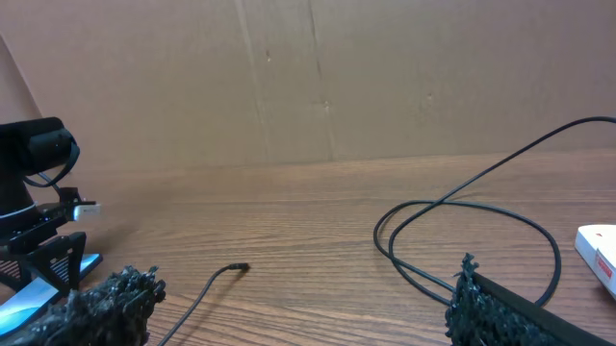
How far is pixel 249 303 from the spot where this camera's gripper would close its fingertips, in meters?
0.279

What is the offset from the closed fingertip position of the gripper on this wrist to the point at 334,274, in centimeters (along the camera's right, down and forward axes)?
(3.3, 8.3, 26.4)

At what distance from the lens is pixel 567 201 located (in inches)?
15.63

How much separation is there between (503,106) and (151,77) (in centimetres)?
71.6

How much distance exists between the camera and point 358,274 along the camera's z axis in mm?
352

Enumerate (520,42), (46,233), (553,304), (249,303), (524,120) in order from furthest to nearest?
1. (524,120)
2. (520,42)
3. (46,233)
4. (249,303)
5. (553,304)

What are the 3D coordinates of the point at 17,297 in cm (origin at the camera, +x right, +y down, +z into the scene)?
(-38.7, 16.9, 41.7)

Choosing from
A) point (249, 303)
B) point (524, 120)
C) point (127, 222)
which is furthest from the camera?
point (127, 222)

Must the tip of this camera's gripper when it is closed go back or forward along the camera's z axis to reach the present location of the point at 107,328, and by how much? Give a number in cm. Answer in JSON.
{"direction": "back", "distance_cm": 2.0}

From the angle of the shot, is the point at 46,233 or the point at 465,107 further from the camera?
the point at 465,107

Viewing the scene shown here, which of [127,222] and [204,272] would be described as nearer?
[204,272]

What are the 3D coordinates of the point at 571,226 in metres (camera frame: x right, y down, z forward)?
(0.305, 0.063, 0.355)

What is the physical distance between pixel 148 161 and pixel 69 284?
1.526 feet

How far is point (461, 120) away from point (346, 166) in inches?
8.77

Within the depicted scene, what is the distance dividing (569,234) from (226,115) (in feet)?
2.012

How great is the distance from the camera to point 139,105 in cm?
75.1

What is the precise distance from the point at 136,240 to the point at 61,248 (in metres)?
0.136

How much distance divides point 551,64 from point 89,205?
730mm

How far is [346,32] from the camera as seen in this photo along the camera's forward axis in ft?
1.798

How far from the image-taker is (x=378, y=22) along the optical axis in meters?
0.526

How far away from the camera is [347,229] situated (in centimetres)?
43.3

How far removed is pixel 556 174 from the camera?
1.492 feet

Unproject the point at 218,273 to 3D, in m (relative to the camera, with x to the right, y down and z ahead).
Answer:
(-0.110, 0.128, 0.392)

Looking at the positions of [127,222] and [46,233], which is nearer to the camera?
[46,233]

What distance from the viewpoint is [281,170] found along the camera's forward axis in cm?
66.1

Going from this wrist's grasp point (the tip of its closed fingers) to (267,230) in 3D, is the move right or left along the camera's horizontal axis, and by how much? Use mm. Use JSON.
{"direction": "left", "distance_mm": 57}

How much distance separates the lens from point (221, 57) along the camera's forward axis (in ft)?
2.094
